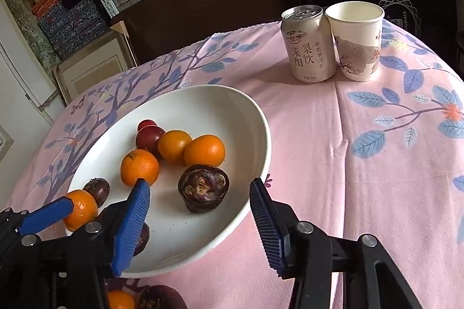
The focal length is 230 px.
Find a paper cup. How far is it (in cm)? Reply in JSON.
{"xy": [359, 28], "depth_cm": 18.0}
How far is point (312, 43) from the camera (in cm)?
23.2
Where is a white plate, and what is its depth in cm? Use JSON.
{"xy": [181, 236], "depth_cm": 18.5}
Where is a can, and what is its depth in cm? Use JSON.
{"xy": [305, 28], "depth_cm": 22.4}
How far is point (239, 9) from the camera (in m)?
0.947
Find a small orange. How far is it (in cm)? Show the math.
Position in the image: (139, 164)
Edges: (120, 168), (159, 168)
Span in pixels = 159 - 120 = 39 px
True span ≈ 4.2 cm
Depth = focal length * true span / span in pixels = 230 * 4.2 / 39 = 24.8 cm
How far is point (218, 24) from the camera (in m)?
1.011
